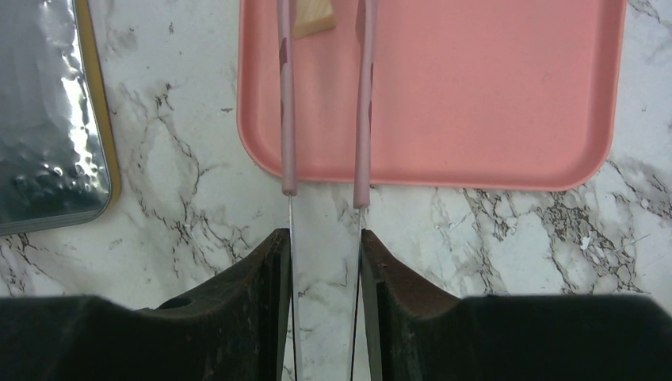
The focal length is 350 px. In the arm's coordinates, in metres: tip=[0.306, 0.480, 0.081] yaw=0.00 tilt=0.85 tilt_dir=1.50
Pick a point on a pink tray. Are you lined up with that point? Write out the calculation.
Pink tray: pixel (495, 78)
Where the gripper would land, going straight down: (322, 221)
Gap right in the picture: about 0.106 m
Gap up in the picture: about 0.085 m
Picture right, in the arm's axes = (cos(yaw), sin(yaw)) = (cos(0.00), sin(0.00)) = (1.000, 0.000)
Picture up, in the arm's axes = (-sin(yaw), cos(yaw)) = (0.000, 1.000)
Move = gap right * picture right + gap up * picture up = 0.106 * (1.000, 0.000) + 0.085 * (0.000, 1.000) = (0.106, 0.085) m
New position = tip + move = (0.306, 0.480) + (0.106, 0.085) = (0.412, 0.565) m
Distance to move = sqrt(0.106^2 + 0.085^2) = 0.136 m
Lined up (within 0.02 m)? 0.136 >= 0.02, so no
